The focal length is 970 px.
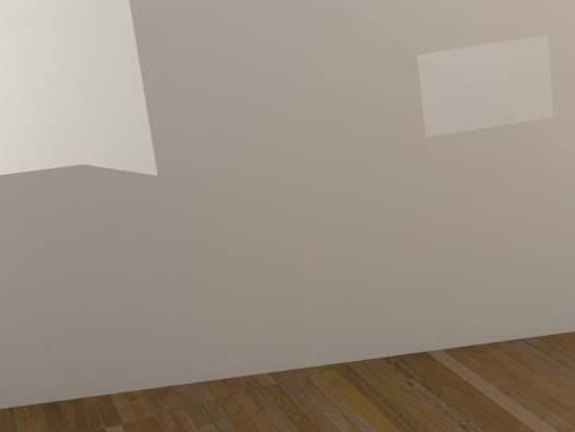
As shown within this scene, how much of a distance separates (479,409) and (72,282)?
1.48 m

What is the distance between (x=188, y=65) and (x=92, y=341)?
1.08m

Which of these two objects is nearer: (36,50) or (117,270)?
(36,50)

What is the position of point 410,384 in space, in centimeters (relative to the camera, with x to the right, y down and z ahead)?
(43, 59, 347)

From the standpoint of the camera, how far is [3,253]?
345cm

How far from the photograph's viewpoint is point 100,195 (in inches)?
135

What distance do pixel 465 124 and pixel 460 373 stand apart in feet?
2.91

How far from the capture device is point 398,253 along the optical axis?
360cm

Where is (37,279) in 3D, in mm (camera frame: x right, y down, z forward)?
(-906, 230, 3490)

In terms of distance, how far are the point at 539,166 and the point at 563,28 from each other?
50cm

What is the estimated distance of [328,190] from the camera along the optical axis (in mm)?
3512

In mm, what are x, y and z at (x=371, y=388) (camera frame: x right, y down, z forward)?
(292, 606, 3468)

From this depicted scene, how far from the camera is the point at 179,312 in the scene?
3.58 m

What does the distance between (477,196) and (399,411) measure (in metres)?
0.84

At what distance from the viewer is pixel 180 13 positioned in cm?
329

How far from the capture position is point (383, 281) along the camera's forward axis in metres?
3.62

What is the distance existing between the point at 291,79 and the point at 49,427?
150cm

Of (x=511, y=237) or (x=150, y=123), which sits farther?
(x=511, y=237)

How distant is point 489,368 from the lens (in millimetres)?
3533

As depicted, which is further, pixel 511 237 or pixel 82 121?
pixel 511 237

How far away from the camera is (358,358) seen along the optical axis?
3.70 meters
